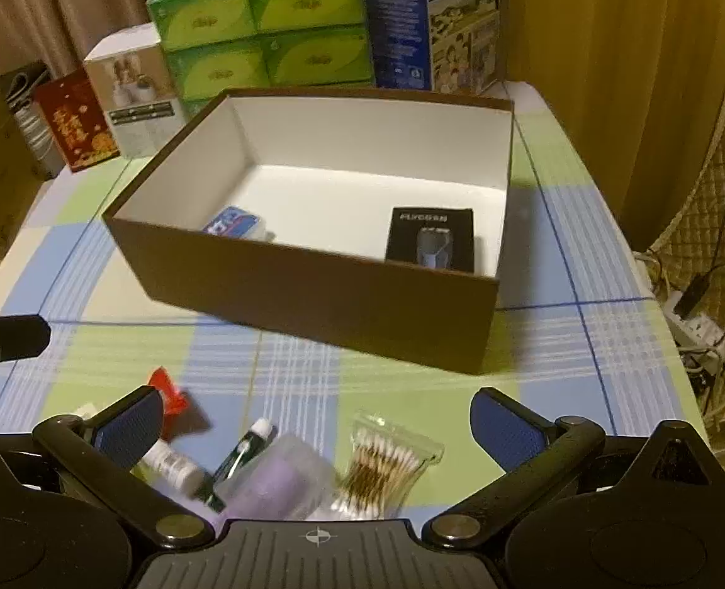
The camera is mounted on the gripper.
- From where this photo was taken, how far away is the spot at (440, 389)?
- 367 mm.
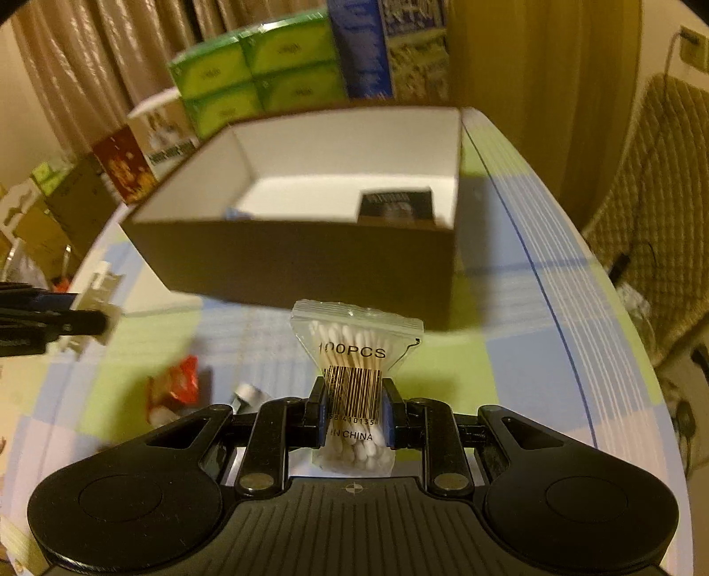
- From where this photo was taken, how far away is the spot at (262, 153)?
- 452 mm.
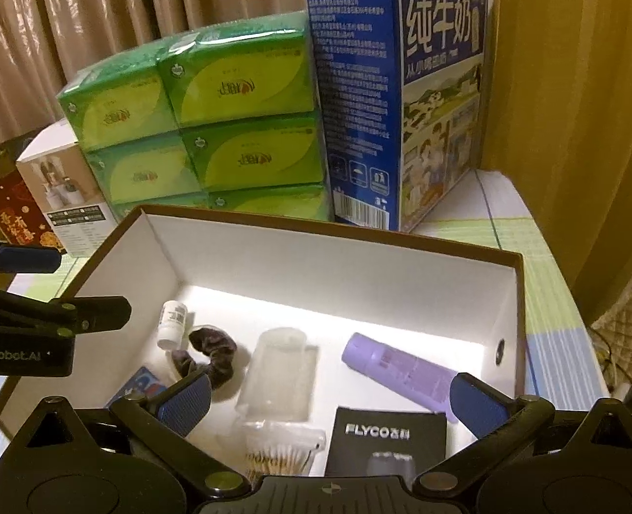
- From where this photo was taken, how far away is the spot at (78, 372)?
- 266 mm.
